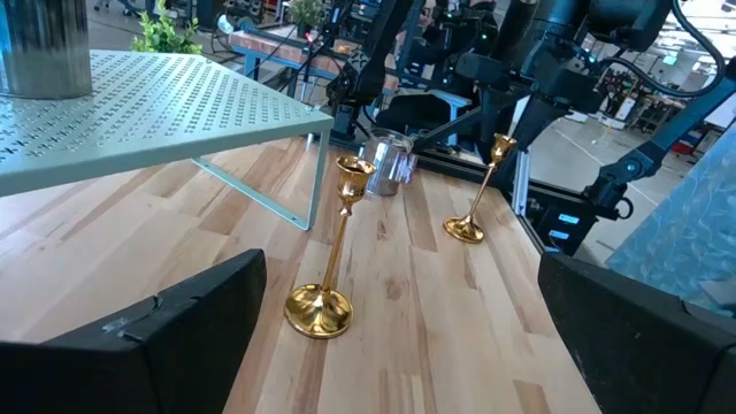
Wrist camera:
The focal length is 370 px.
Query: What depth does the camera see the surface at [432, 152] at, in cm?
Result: 83.9cm
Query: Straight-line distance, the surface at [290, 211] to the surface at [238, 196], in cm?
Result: 7.3cm
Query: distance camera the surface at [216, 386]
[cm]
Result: 8.1cm
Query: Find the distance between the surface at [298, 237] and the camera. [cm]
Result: 46.5cm
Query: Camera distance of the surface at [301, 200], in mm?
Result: 544mm
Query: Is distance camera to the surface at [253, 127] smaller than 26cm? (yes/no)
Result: No
